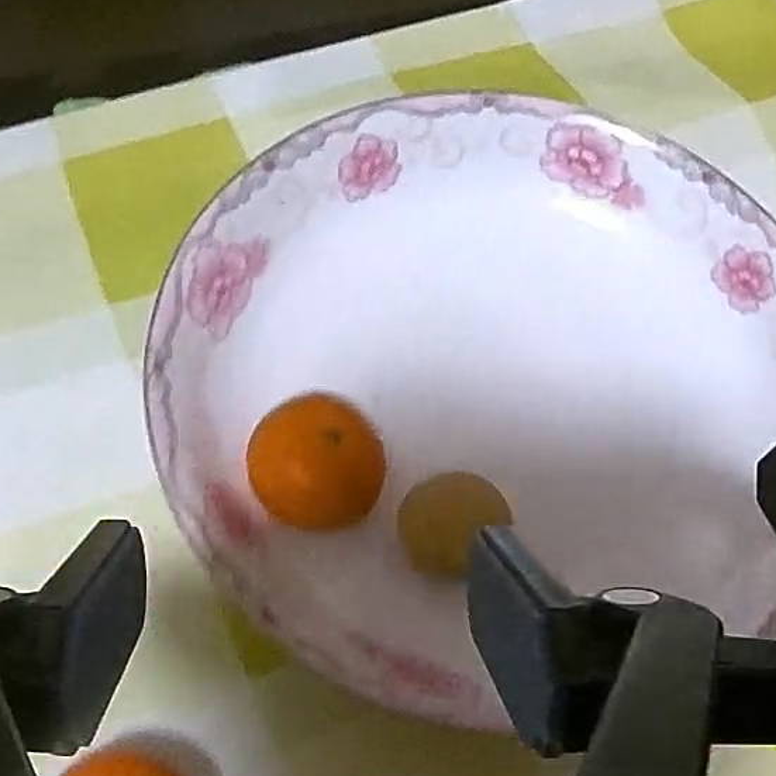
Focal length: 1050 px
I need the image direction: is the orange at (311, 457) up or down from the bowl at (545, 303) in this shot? down
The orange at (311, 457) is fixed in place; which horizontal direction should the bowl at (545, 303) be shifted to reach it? left
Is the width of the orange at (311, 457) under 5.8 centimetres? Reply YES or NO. YES
